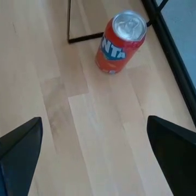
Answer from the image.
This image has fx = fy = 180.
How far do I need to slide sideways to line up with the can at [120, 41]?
54 millimetres to the right
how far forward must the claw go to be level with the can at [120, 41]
around 188 millimetres
